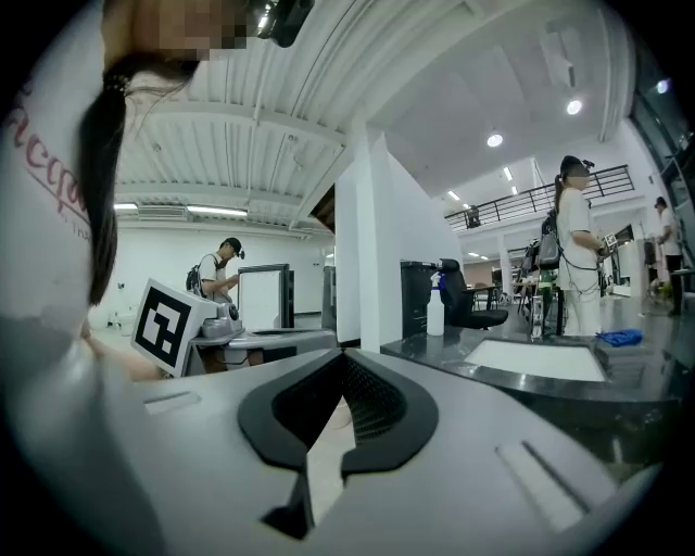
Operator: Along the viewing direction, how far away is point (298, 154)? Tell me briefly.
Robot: The depth is 1.83 meters.
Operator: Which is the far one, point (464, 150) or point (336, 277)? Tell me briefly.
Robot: That would be point (464, 150).
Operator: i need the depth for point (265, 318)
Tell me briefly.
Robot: Estimated at 0.81 meters.
